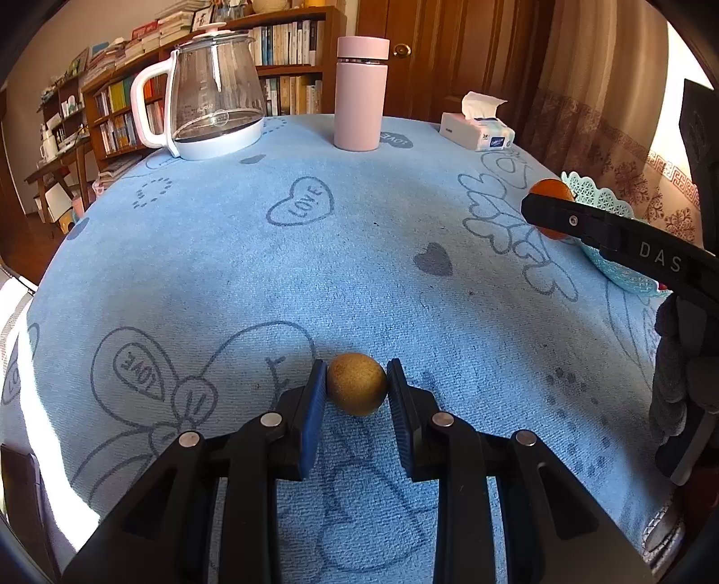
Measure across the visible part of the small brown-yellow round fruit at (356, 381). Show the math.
Actual size ≈ 2.9 cm
Edges: (356, 352), (356, 417)
Size in pixels = 417 - 352 = 65 px
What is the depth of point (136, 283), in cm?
15.8
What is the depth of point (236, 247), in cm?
19.2
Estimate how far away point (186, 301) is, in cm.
15.5
